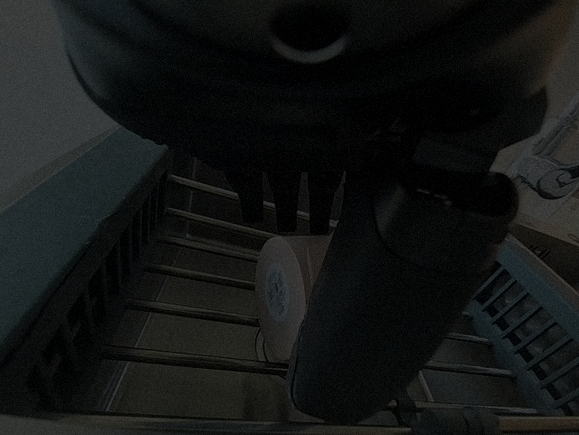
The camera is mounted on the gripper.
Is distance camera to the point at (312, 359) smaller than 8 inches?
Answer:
Yes
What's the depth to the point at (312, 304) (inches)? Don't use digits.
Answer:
Three inches
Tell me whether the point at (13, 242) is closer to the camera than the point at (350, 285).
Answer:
No
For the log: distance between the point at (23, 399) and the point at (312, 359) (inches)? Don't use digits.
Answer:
Three inches
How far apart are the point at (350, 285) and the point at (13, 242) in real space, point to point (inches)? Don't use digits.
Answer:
Four inches
